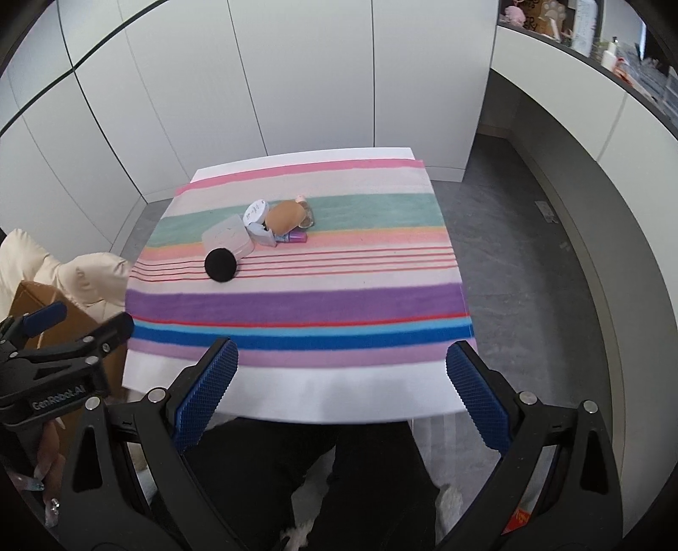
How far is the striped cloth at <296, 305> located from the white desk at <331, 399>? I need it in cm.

13.9 cm

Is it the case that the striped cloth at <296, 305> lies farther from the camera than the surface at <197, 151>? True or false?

False

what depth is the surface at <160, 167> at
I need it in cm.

106.5 cm

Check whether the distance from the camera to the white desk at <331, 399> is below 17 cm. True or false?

False

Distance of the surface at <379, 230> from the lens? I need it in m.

0.427 m

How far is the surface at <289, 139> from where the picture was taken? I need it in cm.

99.9 cm

